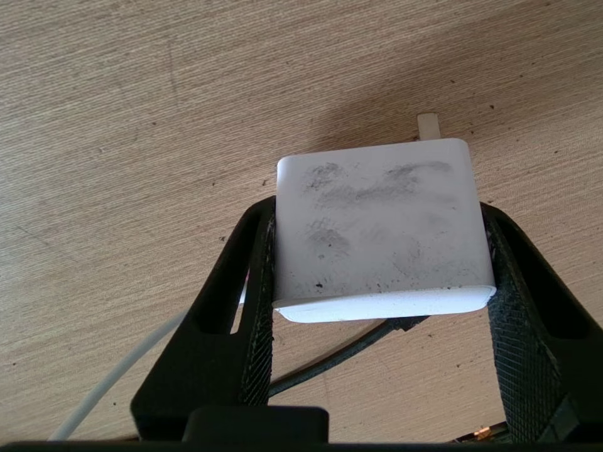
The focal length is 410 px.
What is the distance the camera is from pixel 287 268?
0.366 ft

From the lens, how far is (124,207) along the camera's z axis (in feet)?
0.406

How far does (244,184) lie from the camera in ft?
0.413

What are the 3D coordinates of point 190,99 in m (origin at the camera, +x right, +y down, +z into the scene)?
(-0.029, -0.033, 0.110)

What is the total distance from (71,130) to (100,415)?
12.3 cm

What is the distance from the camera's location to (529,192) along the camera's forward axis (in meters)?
0.147

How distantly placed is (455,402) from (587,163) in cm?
14.6

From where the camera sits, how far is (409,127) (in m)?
0.124

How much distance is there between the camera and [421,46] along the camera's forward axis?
0.364ft

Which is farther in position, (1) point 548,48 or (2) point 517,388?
(1) point 548,48

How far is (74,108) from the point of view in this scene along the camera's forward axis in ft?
0.352

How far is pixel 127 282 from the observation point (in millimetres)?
139

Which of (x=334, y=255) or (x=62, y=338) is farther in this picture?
(x=62, y=338)

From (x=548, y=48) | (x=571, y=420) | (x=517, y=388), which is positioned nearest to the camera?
(x=571, y=420)

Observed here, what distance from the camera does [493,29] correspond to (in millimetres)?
112

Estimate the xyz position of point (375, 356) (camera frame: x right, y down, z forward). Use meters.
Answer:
(0.034, 0.061, 0.185)

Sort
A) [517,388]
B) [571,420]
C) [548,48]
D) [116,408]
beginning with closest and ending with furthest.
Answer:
[571,420]
[517,388]
[548,48]
[116,408]

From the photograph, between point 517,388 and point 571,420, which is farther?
point 517,388

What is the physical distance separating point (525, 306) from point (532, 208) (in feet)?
0.267

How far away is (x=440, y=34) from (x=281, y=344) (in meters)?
0.128

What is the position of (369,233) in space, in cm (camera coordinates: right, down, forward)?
(1.8, 0.2, 10.9)

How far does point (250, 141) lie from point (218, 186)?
1.7 cm

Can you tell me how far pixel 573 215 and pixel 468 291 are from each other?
90 mm
